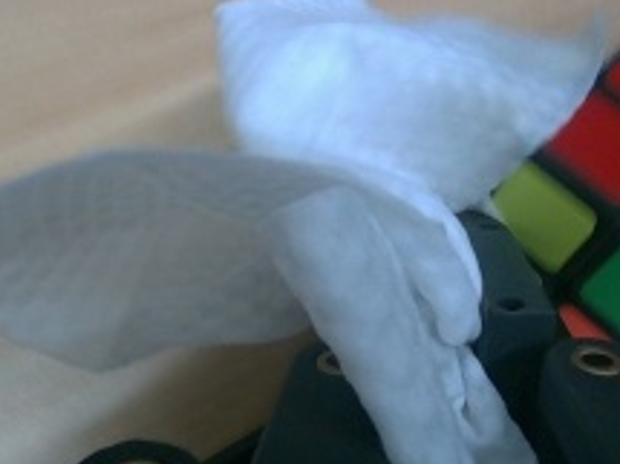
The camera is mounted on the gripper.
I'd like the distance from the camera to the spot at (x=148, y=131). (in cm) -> roughly 15.0 cm
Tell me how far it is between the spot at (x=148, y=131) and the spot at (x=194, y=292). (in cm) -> roughly 6.4 cm
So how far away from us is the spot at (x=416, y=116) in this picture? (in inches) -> roughly 3.0 in
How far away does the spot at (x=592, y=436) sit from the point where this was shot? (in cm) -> roughly 5.8 cm
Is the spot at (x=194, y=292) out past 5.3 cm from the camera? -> yes
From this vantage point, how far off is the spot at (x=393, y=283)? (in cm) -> roughly 6.9 cm
